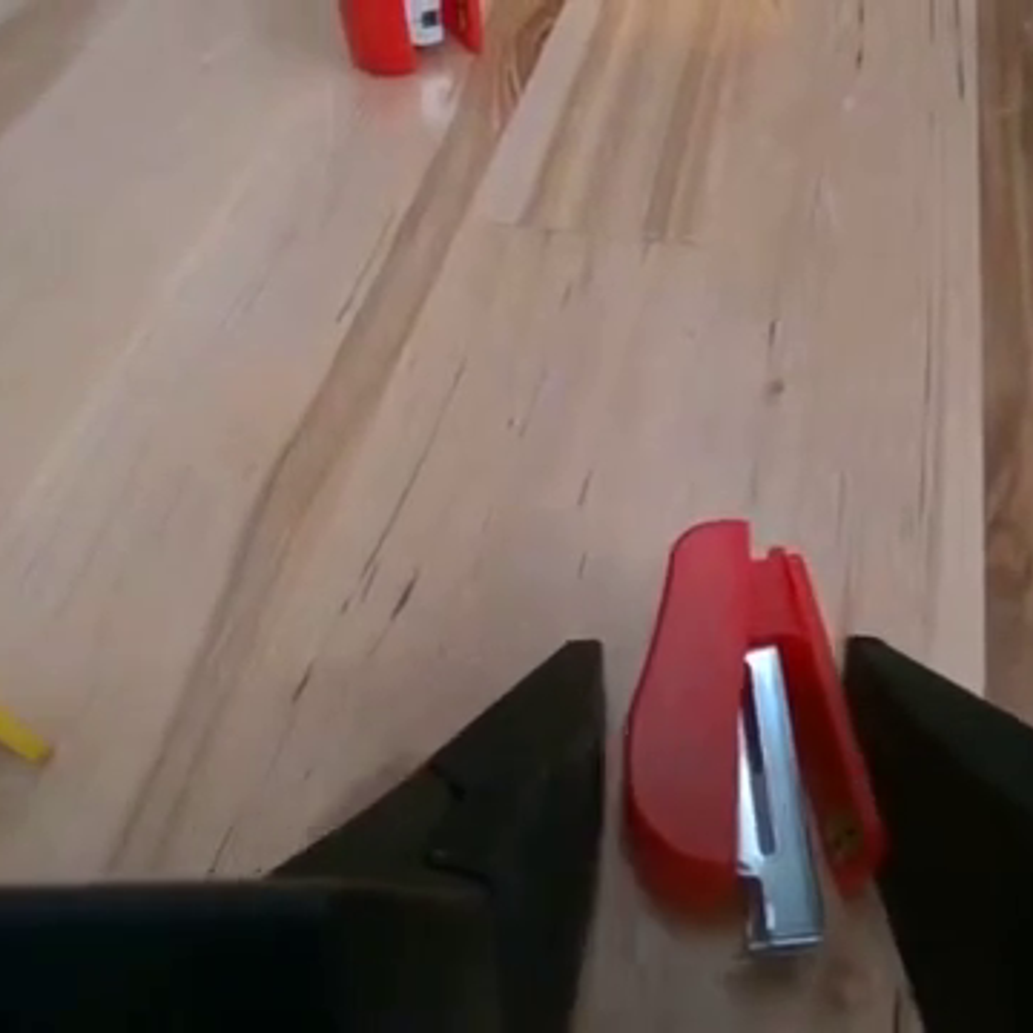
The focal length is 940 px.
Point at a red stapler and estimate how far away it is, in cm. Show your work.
Location: (738, 721)
Edge pixels: (672, 548), (788, 950)
Span in the image = √((788 − 672)² + (950 − 548)²) = 418 px
True span ≈ 4.0 cm
Depth = focal length × true span / span in the image = 940 × 4.0 / 418 = 9.0 cm
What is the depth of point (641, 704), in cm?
8.8
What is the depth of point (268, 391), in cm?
12.7
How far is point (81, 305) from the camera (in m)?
0.14
